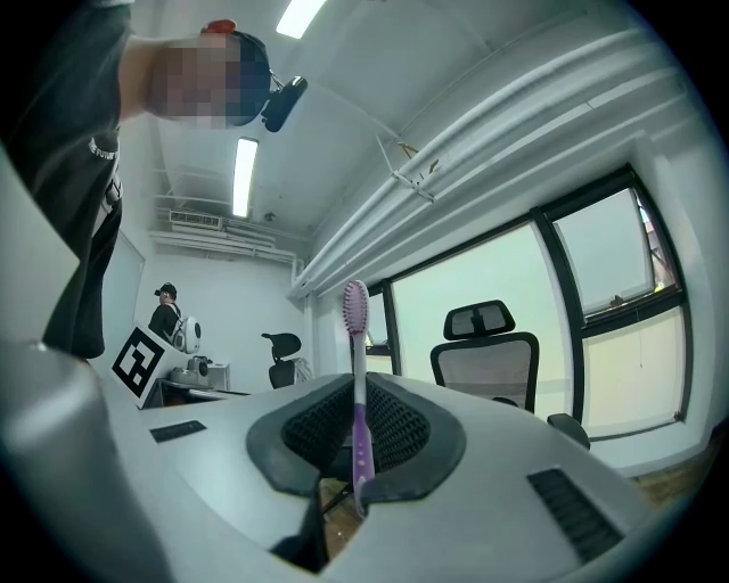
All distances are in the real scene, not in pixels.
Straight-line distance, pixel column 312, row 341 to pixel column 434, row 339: 2.2 m.
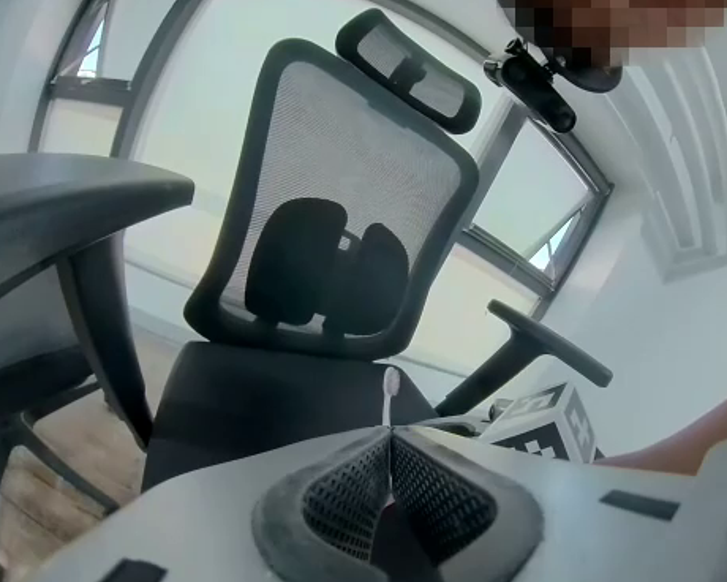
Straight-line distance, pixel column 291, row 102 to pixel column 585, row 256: 1.8 m.
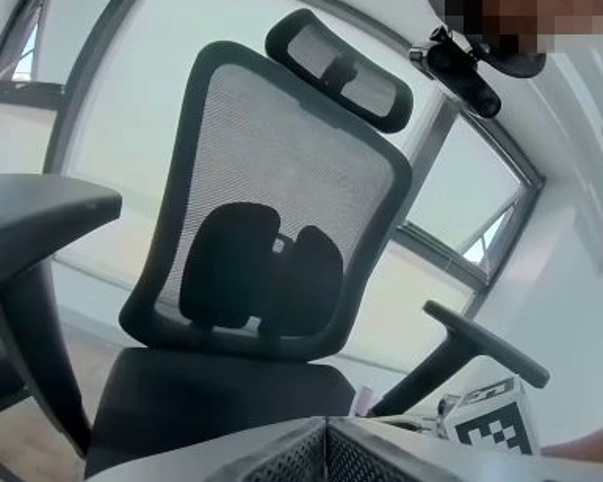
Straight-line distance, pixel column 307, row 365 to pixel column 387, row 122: 0.6 m.
